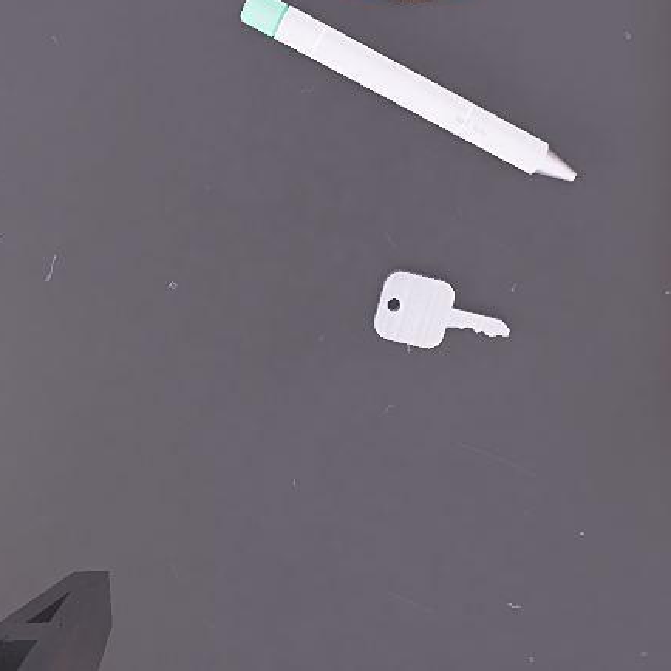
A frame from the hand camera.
What's the hand-relative offset to the key? Give it in cm. Just the number. Positive means right and up and forward.
(1.8, 0.1, 13.9)
Along the approach vector, what's the offset from the TCP to the pen? Give it in cm. Just the number.
13.2
Homework: in the wrist camera image, how far above or below the gripper axis is the pen? Give it in cm. Just the number. Positive means up.
6.6
